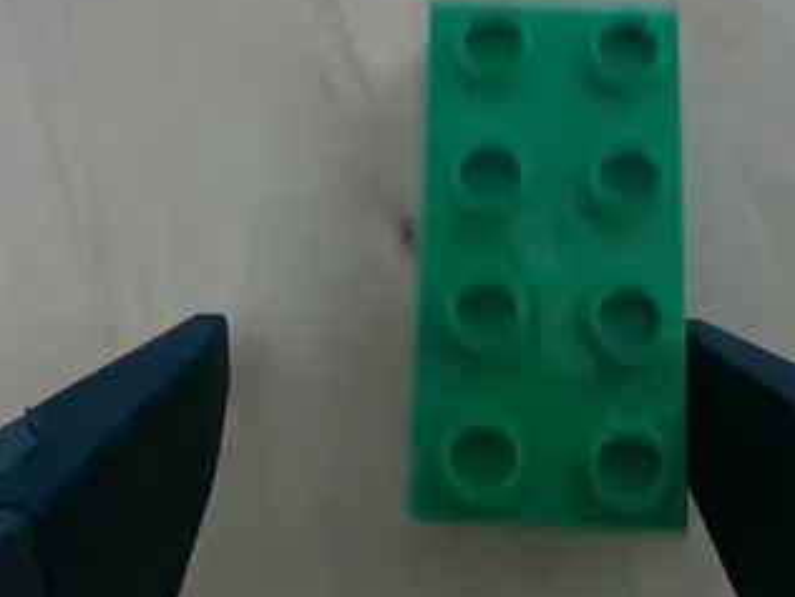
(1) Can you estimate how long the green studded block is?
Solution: 0.063 m
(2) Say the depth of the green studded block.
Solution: 0.098 m
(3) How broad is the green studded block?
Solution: 0.031 m
